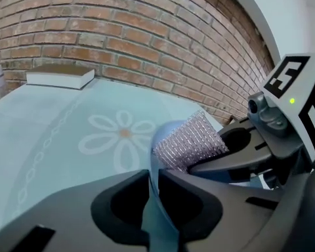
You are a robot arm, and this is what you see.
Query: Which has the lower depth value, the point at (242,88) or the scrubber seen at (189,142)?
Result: the scrubber seen at (189,142)
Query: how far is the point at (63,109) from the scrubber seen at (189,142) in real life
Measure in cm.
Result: 24.3 cm
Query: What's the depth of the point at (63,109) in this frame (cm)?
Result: 15.8 cm
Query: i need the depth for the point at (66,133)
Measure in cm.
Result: 12.5 cm
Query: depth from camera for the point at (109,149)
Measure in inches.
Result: 5.5 in
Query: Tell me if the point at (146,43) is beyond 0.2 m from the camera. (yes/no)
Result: yes
